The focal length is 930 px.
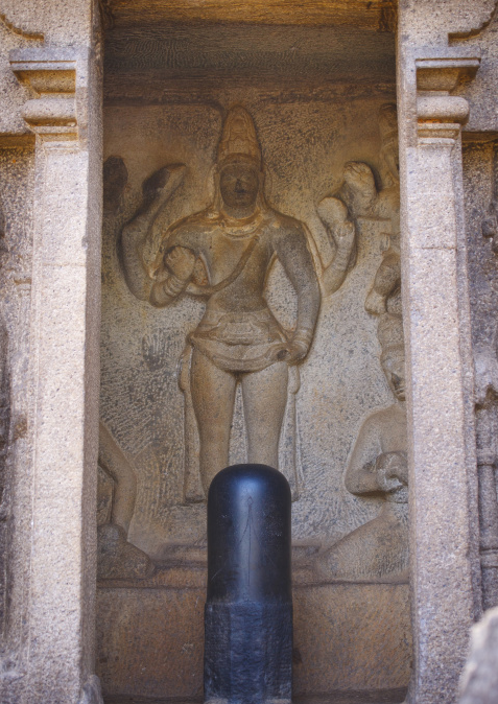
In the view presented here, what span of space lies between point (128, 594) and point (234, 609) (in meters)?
1.11

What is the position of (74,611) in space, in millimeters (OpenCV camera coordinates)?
(-800, 1190, 4280)

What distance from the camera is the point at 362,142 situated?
667cm

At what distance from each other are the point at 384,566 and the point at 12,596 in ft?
7.67

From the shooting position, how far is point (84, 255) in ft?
15.2

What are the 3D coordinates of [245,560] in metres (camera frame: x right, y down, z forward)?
(-0.02, 1.07, 4.79)

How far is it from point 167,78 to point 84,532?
352cm

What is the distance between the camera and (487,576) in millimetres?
4627

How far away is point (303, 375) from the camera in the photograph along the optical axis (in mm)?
6386

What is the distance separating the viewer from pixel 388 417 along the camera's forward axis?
6.21 meters

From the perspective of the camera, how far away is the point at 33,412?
4610 mm

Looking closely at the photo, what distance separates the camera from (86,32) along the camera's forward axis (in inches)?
189

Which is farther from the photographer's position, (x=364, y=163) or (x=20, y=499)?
(x=364, y=163)

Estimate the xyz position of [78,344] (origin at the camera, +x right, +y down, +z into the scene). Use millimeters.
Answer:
(-826, -38, 4534)

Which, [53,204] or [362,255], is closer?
[53,204]

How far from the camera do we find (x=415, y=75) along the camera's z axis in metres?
4.76

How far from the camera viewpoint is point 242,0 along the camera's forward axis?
197 inches

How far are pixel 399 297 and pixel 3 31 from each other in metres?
3.05

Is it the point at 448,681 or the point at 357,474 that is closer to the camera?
the point at 448,681

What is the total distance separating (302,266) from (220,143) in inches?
40.7

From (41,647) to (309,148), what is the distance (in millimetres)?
3956
